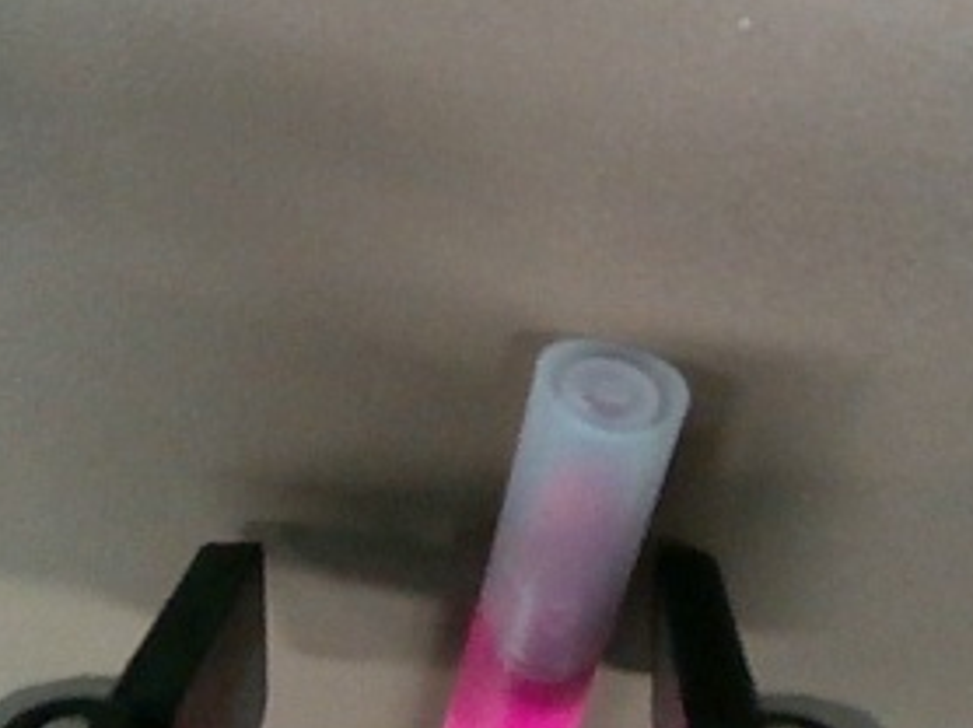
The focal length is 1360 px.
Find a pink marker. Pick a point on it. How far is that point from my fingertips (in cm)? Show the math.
Where the fingertips would meet: pixel (449, 678), depth ≈ 16.4 cm
Pink marker: pixel (607, 404), depth ≈ 13.3 cm
Forward = object depth − fingertip depth = 13.3 − 16.4 = -3.1 cm
Right of the fingertips ≈ 1.7 cm
Down from the fingertips ≈ -3.9 cm
Total distance = √(forward² + right² + down²) = √((-3.1)² + 1.7² + (-3.9)²) = 5.3 cm
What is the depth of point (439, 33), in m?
0.123
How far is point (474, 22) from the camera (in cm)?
12.2
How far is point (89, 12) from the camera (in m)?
0.127
